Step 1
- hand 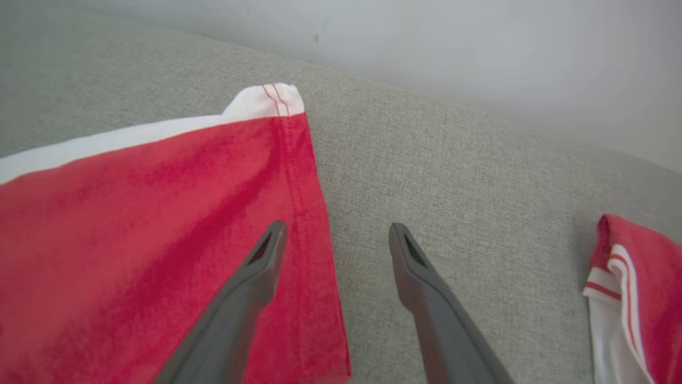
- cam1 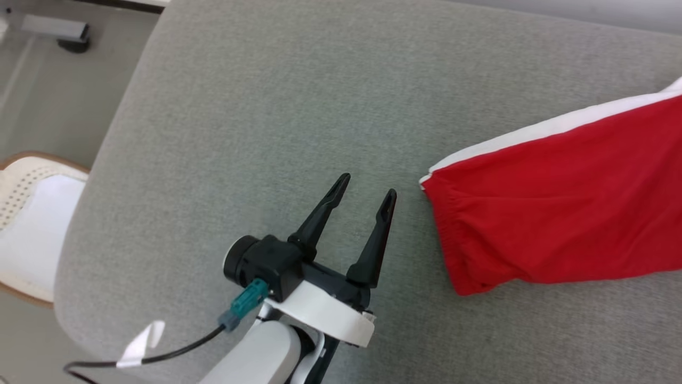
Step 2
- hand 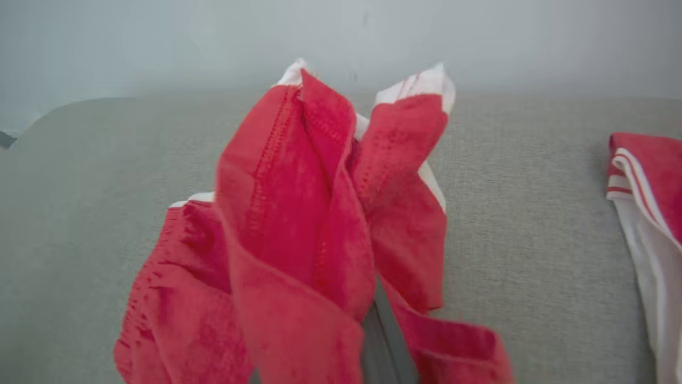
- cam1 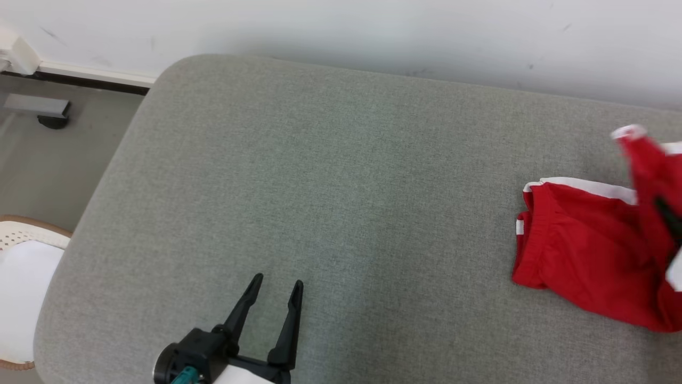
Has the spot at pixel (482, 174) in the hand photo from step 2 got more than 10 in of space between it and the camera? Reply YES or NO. NO
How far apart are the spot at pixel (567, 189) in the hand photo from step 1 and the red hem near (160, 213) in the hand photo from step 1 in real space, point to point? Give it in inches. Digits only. 9.7
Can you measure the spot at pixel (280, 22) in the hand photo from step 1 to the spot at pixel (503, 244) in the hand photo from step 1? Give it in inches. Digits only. 14.3
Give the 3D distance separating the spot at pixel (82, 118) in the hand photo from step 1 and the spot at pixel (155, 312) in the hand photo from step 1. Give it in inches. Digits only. 6.1
